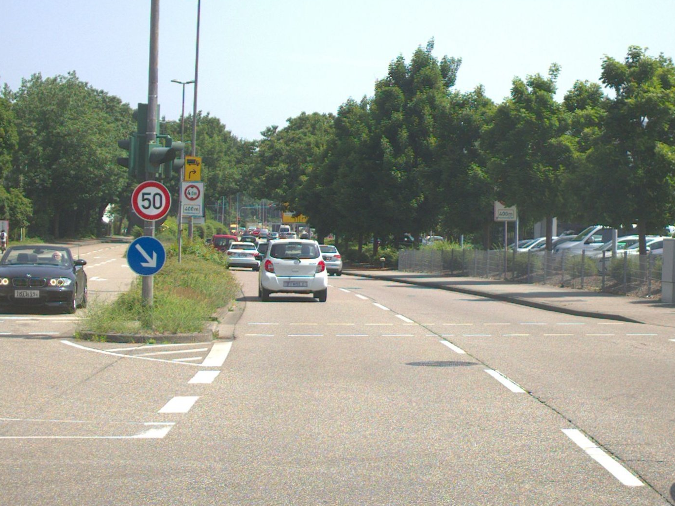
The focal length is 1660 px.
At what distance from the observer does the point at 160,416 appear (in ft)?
45.2

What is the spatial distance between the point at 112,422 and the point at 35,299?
1931 cm

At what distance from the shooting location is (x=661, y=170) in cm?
4340

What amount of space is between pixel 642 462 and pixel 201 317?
46.9 ft

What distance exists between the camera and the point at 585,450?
11668 mm

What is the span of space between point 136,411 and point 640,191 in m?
31.3

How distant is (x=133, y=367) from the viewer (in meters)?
19.2

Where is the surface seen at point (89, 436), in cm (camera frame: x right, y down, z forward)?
(-185, 136, 1243)

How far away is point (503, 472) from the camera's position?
10.6 meters

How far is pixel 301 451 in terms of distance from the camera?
11584 millimetres

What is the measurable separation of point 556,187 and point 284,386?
132ft

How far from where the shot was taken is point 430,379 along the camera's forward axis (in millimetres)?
17533

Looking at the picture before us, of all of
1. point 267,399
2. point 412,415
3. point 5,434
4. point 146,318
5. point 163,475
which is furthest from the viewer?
point 146,318

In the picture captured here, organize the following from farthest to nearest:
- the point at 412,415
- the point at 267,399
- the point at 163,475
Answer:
1. the point at 267,399
2. the point at 412,415
3. the point at 163,475

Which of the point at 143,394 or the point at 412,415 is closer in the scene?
the point at 412,415

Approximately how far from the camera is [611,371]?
18406 millimetres

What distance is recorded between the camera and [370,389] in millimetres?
16229

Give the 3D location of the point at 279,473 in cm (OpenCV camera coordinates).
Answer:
(-37, 140, 1061)

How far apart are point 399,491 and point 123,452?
2.51 meters

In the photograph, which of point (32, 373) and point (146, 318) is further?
point (146, 318)

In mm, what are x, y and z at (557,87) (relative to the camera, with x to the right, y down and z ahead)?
(7466, -5575, 56209)

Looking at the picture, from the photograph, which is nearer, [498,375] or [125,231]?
[498,375]

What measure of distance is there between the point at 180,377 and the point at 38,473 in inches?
284
